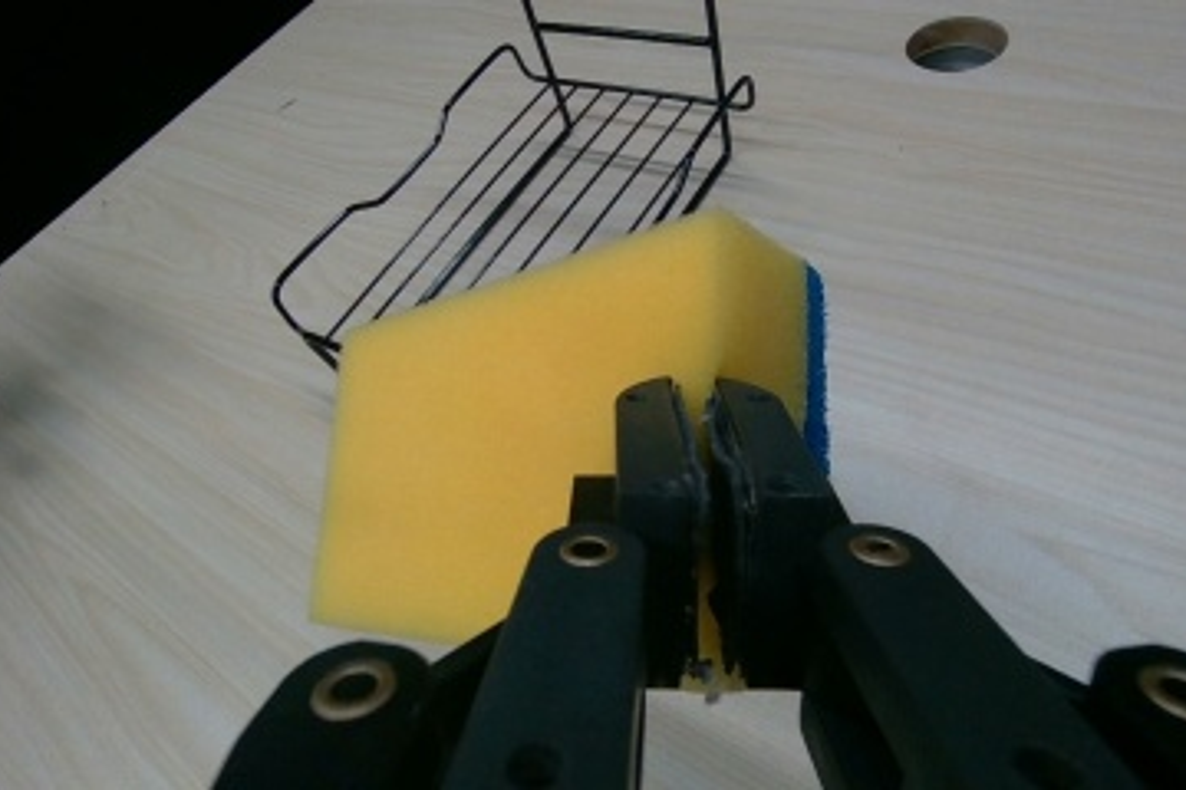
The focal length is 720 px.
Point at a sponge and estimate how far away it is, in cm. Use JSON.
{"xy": [485, 376], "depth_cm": 15.6}
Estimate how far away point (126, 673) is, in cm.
29.0
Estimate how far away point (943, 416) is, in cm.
26.1
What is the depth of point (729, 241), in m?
0.120
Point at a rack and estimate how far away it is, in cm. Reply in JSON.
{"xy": [607, 156], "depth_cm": 39.9}
